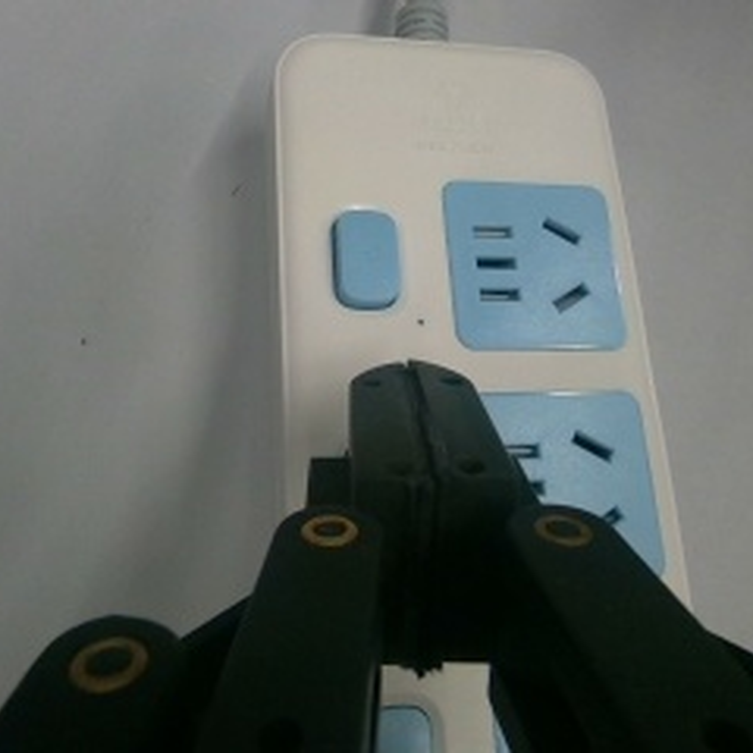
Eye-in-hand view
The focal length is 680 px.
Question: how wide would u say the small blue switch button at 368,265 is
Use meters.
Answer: Probably around 0.012 meters.

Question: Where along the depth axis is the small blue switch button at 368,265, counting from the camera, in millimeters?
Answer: Depth: 124 millimeters.

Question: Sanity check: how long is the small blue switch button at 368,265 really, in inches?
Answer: Estimated 0.7 inches.

